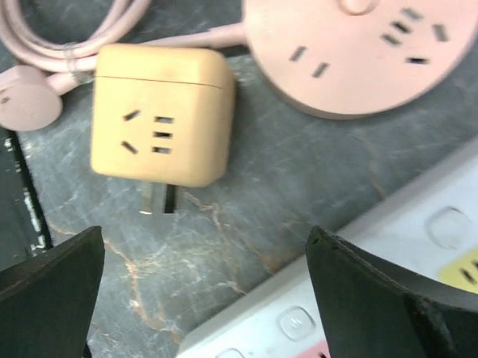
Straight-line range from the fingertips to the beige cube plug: 6.2 centimeters.
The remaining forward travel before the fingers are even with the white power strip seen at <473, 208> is 1.0 centimeters.
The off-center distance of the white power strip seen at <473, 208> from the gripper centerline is 11.8 centimeters to the right.
